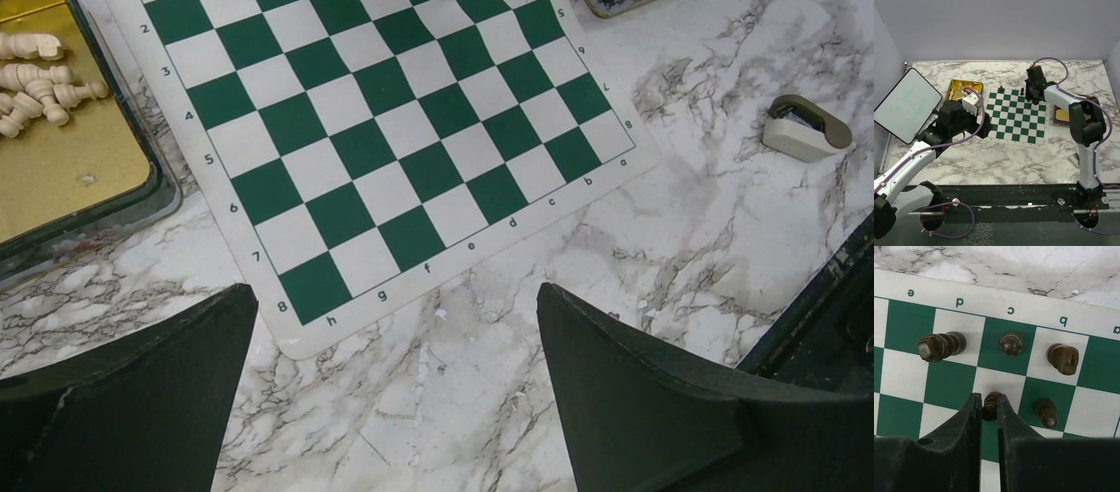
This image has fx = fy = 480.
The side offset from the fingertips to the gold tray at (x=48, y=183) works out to 226 mm left.
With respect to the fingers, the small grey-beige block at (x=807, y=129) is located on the right.
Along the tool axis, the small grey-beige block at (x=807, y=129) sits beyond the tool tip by 239 mm.
